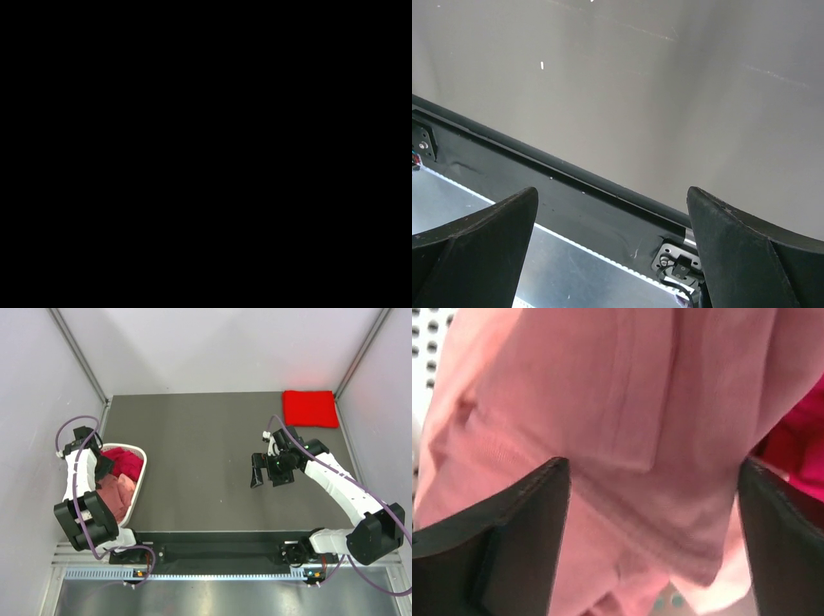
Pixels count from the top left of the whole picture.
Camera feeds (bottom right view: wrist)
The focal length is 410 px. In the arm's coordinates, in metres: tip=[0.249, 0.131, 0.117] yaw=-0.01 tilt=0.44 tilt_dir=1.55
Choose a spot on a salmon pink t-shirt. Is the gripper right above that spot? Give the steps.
Salmon pink t-shirt: pixel (654, 340)
Going straight down, the gripper lands at: (651, 467)
Error right in the picture ~ 0.002 m
Error up in the picture ~ 0.047 m
Picture right, in the arm's axes = (cos(yaw), sin(yaw)) = (cos(-0.01), sin(-0.01)) = (1.000, -0.010)
Picture up, in the arm's axes = (-sin(yaw), cos(yaw)) = (0.010, 1.000)
Move = error right * picture right + error up * picture up = 0.002 * (1.000, -0.010) + 0.047 * (0.010, 1.000) = (0.002, 0.047) m
Target = tip + move = (0.249, 0.131) + (0.002, 0.047) = (0.251, 0.178) m
Length of the move = sqrt(0.002**2 + 0.047**2) = 0.047 m
Lined up (within 0.02 m)? 0.047 >= 0.02, so no
